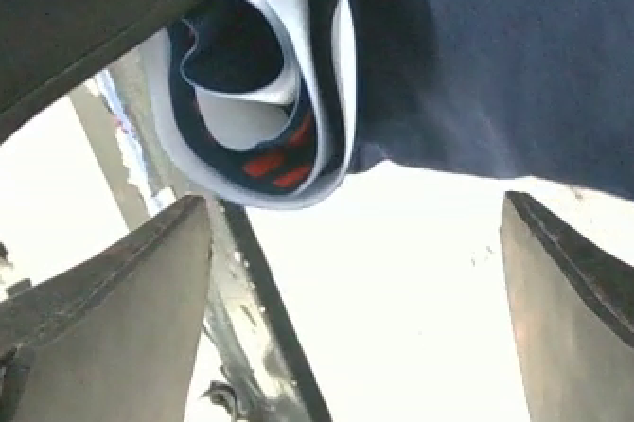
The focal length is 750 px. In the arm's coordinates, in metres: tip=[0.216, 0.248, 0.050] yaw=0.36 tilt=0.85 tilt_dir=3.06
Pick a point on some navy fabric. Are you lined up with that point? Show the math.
Navy fabric: at (619, 2)
Spot straight below the gripper: (452, 150)
Gap right in the image ≈ 0.033 m
Gap up in the image ≈ 0.044 m
Image right, in the arm's axes = (cos(yaw), sin(yaw)) = (cos(0.36), sin(0.36)) = (0.936, 0.352)
Image up, in the arm's axes = (-sin(yaw), cos(yaw)) = (-0.352, 0.936)
Move = gap right × image right + gap up × image up = 0.033 × (0.936, 0.352) + 0.044 × (-0.352, 0.936) = (0.015, 0.053) m
Target = tip + move = (0.216, 0.248) + (0.015, 0.053) = (0.231, 0.301) m
Distance to move = √(0.015² + 0.053²) = 0.055 m
Lined up (within 0.02 m)? 0.055 ≥ 0.02, so no
